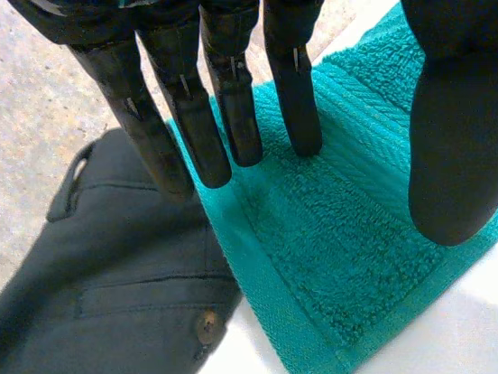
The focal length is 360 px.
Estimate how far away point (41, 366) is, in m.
0.16
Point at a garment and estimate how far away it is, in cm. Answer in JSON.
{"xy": [118, 303], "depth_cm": 16.9}
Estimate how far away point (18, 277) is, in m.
0.17
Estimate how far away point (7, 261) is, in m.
0.49
